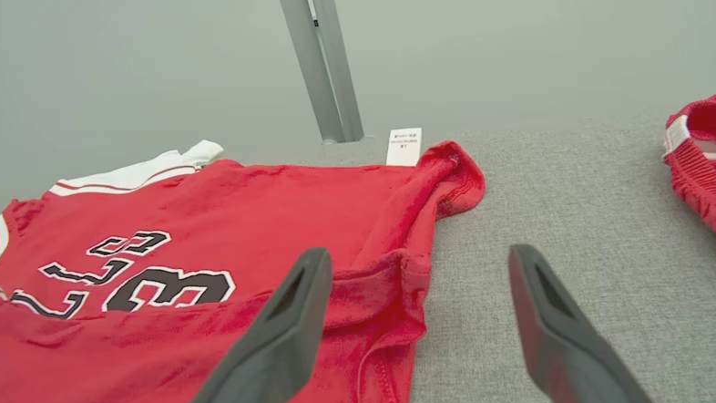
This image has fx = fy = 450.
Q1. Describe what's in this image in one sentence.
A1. Two dark gripper fingers point toward a crumpled red garment with black and white lettering on a grey textured surface, with part of another red item at the right edge.

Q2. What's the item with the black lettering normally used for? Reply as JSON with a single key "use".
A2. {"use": "wearing as clothing"}

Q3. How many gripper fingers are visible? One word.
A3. Two

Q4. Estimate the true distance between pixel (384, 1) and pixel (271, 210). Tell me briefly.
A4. About 17.1 inches apart.

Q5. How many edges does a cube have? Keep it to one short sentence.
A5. A cube has 12 edges.

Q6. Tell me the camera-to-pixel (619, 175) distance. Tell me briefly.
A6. Its depth is about 11.8 inches.

